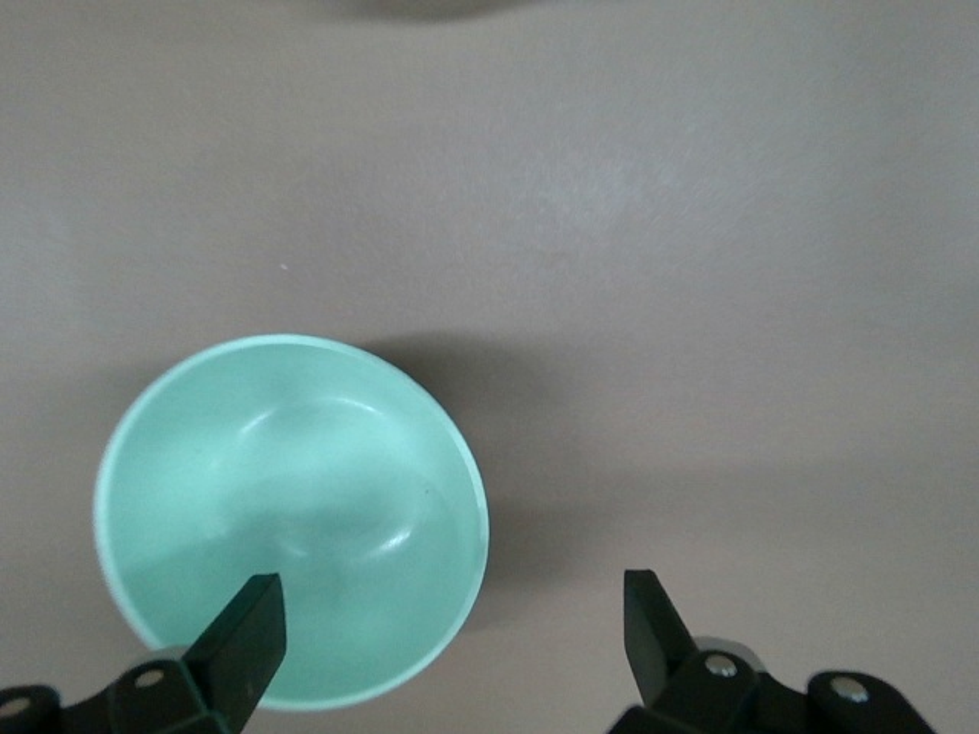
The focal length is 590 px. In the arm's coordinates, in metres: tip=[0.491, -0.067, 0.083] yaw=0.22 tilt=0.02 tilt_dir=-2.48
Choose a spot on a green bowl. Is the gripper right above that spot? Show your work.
Green bowl: at (286, 454)
Where the gripper would land: (466, 504)
Error right in the image ≈ -0.076 m
Error up in the image ≈ 0.015 m
Image right, in the arm's axes = (cos(yaw), sin(yaw)) = (cos(0.22), sin(0.22)) = (0.976, 0.218)
Image up, in the arm's axes = (-sin(yaw), cos(yaw)) = (-0.218, 0.976)
Move = error right · image right + error up · image up = -0.076 · (0.976, 0.218) + 0.015 · (-0.218, 0.976) = (-0.077, -0.002) m
Target = tip + move = (0.491, -0.067) + (-0.077, -0.002) = (0.414, -0.069) m
Length of the move = √((-0.077)² + (-0.002)²) = 0.077 m
Lined up (within 0.02 m)? 0.077 ≥ 0.02, so no
